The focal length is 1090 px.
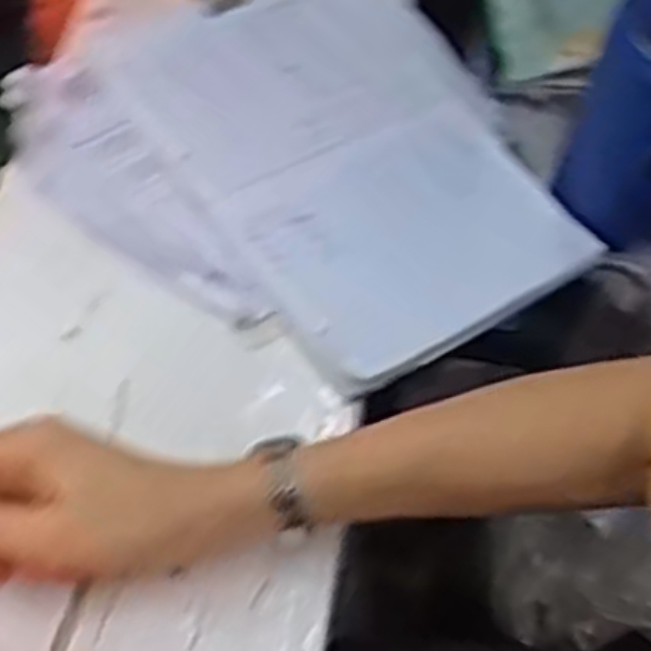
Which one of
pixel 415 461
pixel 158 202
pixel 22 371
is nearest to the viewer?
pixel 415 461

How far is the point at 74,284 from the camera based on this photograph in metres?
0.610

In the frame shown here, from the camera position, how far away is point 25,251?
0.614 meters

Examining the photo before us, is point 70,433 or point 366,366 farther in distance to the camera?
point 366,366

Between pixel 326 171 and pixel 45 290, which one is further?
pixel 326 171

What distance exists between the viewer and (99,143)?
2.240 feet

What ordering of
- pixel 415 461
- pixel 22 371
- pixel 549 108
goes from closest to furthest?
pixel 415 461 → pixel 22 371 → pixel 549 108

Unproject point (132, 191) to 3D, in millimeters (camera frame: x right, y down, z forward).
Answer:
(-120, -83, 671)

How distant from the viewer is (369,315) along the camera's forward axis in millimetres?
640

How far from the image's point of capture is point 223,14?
76.0 centimetres

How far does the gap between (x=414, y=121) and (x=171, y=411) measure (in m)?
0.261

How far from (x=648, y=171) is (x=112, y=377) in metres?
0.328

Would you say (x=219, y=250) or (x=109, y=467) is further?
(x=219, y=250)

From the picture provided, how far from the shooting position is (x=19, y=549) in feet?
1.627

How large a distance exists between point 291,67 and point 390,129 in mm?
97

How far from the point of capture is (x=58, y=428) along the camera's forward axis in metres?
0.518

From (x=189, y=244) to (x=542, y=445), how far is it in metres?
0.261

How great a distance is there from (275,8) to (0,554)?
1.472ft

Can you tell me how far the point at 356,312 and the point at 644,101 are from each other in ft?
0.664

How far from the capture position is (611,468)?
19.22 inches

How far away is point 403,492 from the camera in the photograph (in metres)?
0.508

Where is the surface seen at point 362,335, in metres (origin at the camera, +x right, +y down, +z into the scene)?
(0.021, 0.006, 0.630)

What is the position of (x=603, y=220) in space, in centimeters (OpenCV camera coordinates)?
(17.5, -6.6, 68.3)
